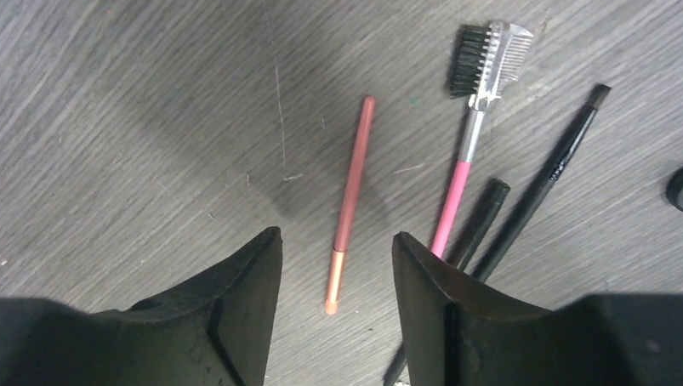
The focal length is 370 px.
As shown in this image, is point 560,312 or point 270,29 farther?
point 270,29

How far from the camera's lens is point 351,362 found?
7.88 inches

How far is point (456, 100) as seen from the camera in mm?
137

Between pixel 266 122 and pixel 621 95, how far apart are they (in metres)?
0.13

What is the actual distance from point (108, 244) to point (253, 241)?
0.275 feet

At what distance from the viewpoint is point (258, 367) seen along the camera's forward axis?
4.08 inches

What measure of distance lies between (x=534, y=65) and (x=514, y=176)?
0.143ft

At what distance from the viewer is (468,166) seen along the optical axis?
0.14 meters

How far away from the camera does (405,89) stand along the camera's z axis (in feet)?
0.44

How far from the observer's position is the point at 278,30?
0.13m

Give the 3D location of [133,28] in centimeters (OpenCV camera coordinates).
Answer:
(-7.1, -5.6, 12.5)

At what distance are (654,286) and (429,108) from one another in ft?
0.48

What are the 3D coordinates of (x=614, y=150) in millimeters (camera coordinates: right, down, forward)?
(109, -17, 145)

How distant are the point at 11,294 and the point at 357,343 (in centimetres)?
17.3

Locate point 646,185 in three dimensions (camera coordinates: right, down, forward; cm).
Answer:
(12.8, -0.3, 15.2)

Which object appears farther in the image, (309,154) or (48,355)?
(309,154)

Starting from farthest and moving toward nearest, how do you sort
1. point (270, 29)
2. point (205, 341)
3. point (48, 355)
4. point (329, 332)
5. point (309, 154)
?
point (329, 332) > point (309, 154) > point (270, 29) > point (205, 341) > point (48, 355)

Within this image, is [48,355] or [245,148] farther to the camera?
[245,148]

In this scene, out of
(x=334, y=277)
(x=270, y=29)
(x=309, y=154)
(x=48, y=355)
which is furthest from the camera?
(x=334, y=277)

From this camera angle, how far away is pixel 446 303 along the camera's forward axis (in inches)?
2.88

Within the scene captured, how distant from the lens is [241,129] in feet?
0.46

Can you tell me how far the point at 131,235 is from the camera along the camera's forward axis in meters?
0.16

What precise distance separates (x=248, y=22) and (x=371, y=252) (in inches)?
4.14
